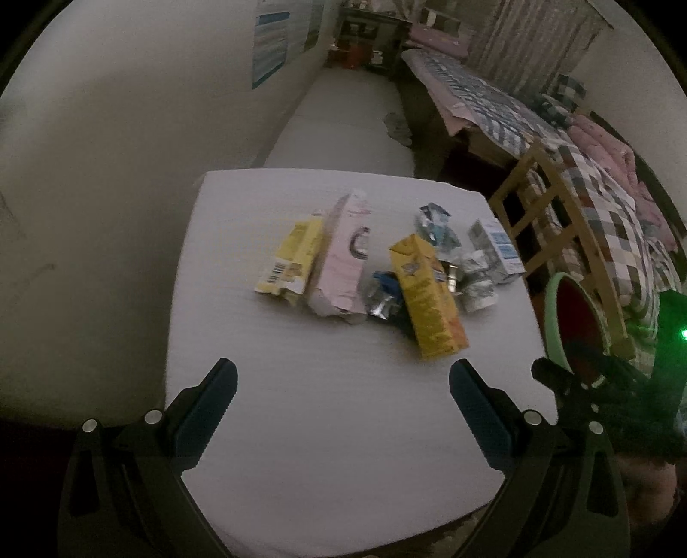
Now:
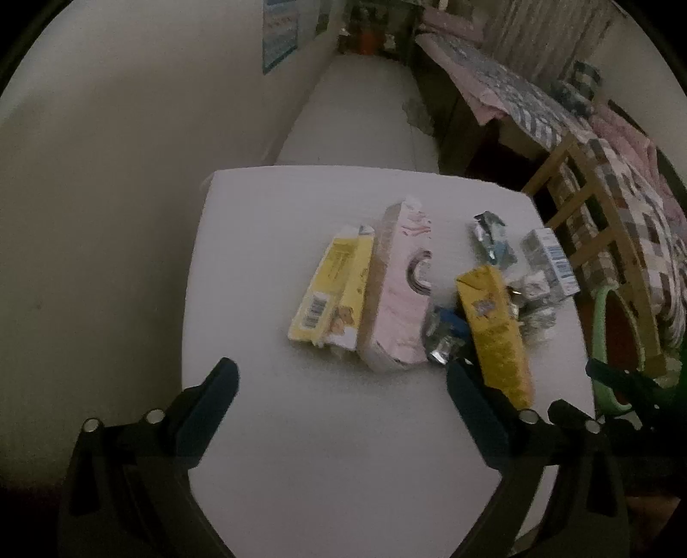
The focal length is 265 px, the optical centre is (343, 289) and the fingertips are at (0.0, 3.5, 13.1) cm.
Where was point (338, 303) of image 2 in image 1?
[292, 261]
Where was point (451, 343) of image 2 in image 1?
[390, 304]
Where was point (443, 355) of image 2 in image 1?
[384, 313]
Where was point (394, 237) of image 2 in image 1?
[341, 218]
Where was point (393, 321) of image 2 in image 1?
[334, 278]
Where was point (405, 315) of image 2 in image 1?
[345, 274]
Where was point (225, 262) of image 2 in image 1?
[211, 238]
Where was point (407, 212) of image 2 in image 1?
[354, 201]
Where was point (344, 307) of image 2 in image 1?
[295, 263]
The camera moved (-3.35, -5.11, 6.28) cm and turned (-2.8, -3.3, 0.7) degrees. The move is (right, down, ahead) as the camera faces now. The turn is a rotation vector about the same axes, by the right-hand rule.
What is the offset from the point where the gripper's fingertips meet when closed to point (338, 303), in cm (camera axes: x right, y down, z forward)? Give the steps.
Same point in image 1: (292, 261)
Lens distortion: small
Corrected for the turn = (292, 261) rotated by (2.8, 3.3, -0.7) degrees = (307, 249)
Disparity in y = 249 - 303 = -54 px
Pixels from centre = 249 - 289 = -40 px
Depth = (focal length * move down - pixels from centre * move ahead) / disparity = (265 * (-5.11) - (-40) * 6.28) / (-54) = (-1354.15 - (-251.2)) / (-54) = -1102.95 / (-54) = 20.4 cm
Right of the camera = (x - centre x) * depth / focal length = (338 - 343) * 20.4 / 265 = -0.4 cm
Down from the camera = (y - centre y) * depth / focal length = (303 - 289) * 20.4 / 265 = 1.1 cm
From the fingertips = (right, down, depth) - fingertips = (-0.4, 1.1, 20.4) - (0.0, 3.5, 13.1) = (-0.4, -2.4, 7.3) cm
Between the fingers? no
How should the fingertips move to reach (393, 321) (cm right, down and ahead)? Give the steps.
Same point in image 1: (334, 278)
Lens distortion: small
Corrected for the turn = (334, 278) rotated by (2.8, 3.3, -0.7) degrees = (349, 265)
Disparity in y = 265 - 321 = -56 px
Pixels from centre = 265 - 289 = -24 px
Depth = (focal length * move down - pixels from centre * move ahead) / disparity = (265 * (-5.11) - (-24) * 6.28) / (-56) = (-1354.15 - (-150.72)) / (-56) = -1203.43 / (-56) = 21.5 cm
Right of the camera = (x - centre x) * depth / focal length = (393 - 343) * 21.5 / 265 = 4.1 cm
Down from the camera = (y - centre y) * depth / focal length = (321 - 289) * 21.5 / 265 = 2.6 cm
From the fingertips = (right, down, depth) - fingertips = (4.1, 2.6, 21.5) - (0.0, 3.5, 13.1) = (4.1, -0.9, 8.4) cm
Between the fingers? no
